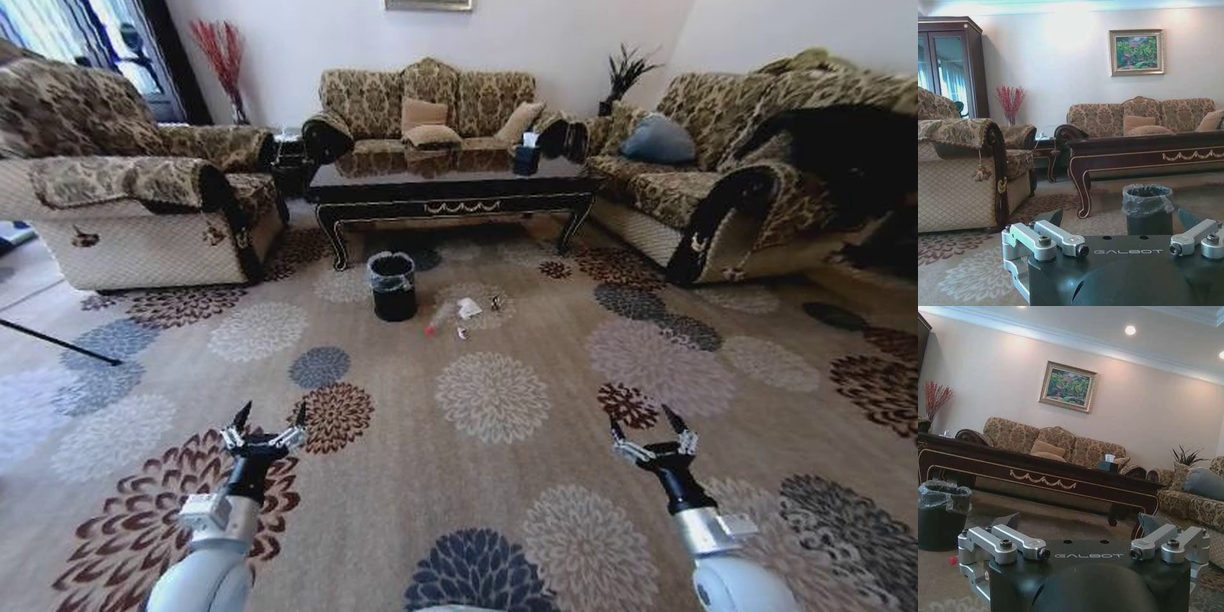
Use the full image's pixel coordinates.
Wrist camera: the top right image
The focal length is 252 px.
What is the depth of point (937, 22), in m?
3.08
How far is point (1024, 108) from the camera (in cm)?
368.7
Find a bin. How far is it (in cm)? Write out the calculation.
Pixel: (1147, 209)
Opposite edges: (1122, 209), (1174, 209)
Apparent span = 1174 - 1122 = 52 px
Physical span: about 23.7 cm
Distance from the camera = focal length * physical span / apparent span = 252 * 23.7 / 52 = 114.9 cm
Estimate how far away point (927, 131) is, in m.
1.24
